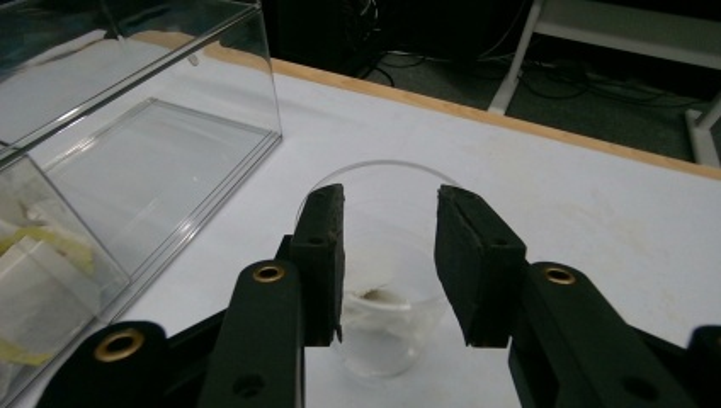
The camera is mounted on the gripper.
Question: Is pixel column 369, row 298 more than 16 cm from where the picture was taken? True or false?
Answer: True.

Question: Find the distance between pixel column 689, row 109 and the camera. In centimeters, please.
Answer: 161.8 cm.

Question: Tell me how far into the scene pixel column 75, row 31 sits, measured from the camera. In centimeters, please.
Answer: 27.8 cm.

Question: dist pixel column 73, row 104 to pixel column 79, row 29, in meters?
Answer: 0.057 m.

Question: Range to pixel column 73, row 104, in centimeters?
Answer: 29.2 cm.

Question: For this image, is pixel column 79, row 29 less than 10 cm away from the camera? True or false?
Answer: False.

